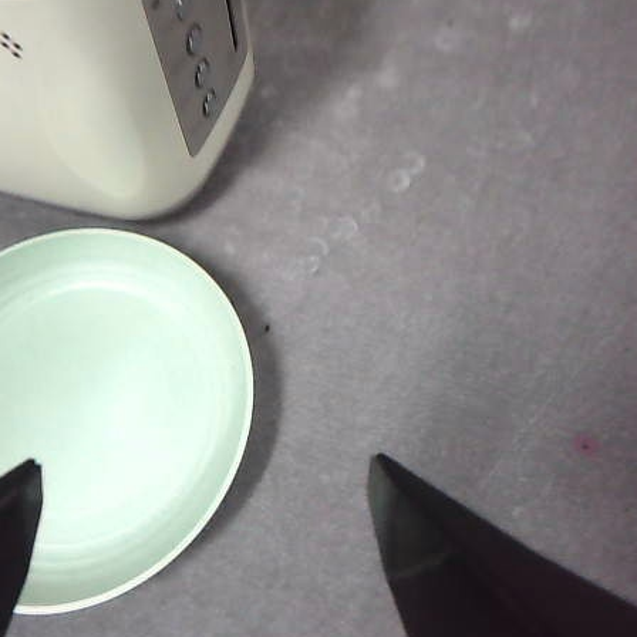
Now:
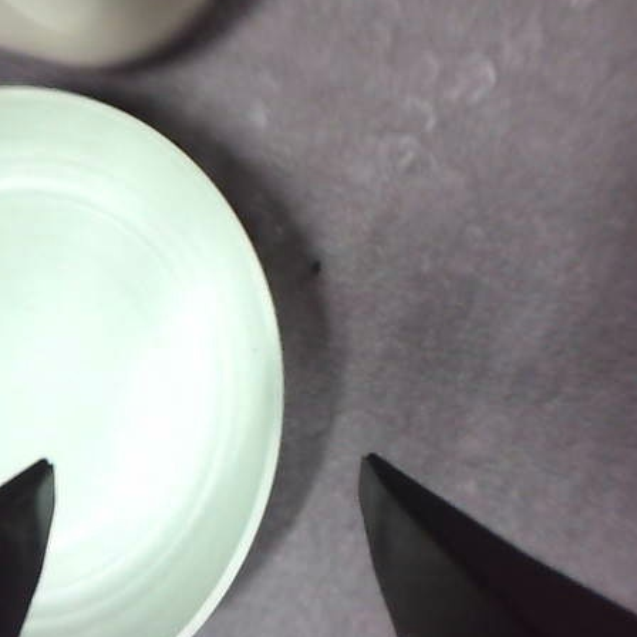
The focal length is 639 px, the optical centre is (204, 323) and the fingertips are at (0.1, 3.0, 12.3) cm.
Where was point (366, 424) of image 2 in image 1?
[301, 413]
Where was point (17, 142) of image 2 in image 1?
[84, 259]
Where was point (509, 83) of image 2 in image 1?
[366, 229]
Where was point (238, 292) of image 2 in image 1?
[223, 336]
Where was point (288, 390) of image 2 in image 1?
[255, 393]
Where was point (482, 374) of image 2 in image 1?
[365, 380]
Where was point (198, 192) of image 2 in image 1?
[199, 280]
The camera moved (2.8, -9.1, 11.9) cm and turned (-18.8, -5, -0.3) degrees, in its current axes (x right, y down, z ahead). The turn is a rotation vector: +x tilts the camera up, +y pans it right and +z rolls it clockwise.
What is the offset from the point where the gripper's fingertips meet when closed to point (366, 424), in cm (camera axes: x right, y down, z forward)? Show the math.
In image 1: (301, 413)
Lens distortion: small
With the camera's turn undone = (301, 413) rotated by (18.8, 5, 0.3) degrees = (361, 202)
Parallax in y = 202 − 424 = -222 px
Pixels from centre = 202 − 323 = -121 px
Depth = (focal length × move down − pixels from centre × move ahead) ÷ parallax = (639 × (-9.1) − (-121) × 11.9) ÷ (-222) = (-5814.9 − (-1439.9)) ÷ (-222) = -4375 ÷ (-222) = 19.7 cm
Right of the camera = (x − centre x) × depth ÷ focal length = (366 − 204) × 19.7 ÷ 639 = 5.0 cm
Down from the camera = (y − centre y) × depth ÷ focal length = (424 − 323) × 19.7 ÷ 639 = 3.1 cm
Offset = (right, down, depth) − fingertips = (5.0, 3.1, 19.7) − (0.1, 3.0, 12.3) = (4.9, 0.1, 7.4) cm
Between the fingers? no
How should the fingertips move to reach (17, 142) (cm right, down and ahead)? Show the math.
In image 1: (84, 259)
Lens distortion: small
With the camera's turn undone = (84, 259) rotated by (18.8, 5, 0.3) degrees = (134, 33)
Parallax in x = 134 − 17 = 117 px
Pixels from centre = 134 − 204 = -70 px
Depth = (focal length × move right − pixels from centre × move ahead) ÷ parallax = (639 × 2.8 − (-70) × 11.9) ÷ 117 = (1789.2 − (-833)) ÷ 117 = 2622.2 ÷ 117 = 22.4 cm
Right of the camera = (x − centre x) × depth ÷ focal length = (17 − 204) × 22.4 ÷ 639 = -6.6 cm
Down from the camera = (y − centre y) × depth ÷ focal length = (142 − 323) × 22.4 ÷ 639 = -6.3 cm
Offset = (right, down, depth) − fingertips = (-6.6, -6.3, 22.4) − (0.1, 3.0, 12.3) = (-6.7, -9.3, 10.1) cm
Between the fingers? no
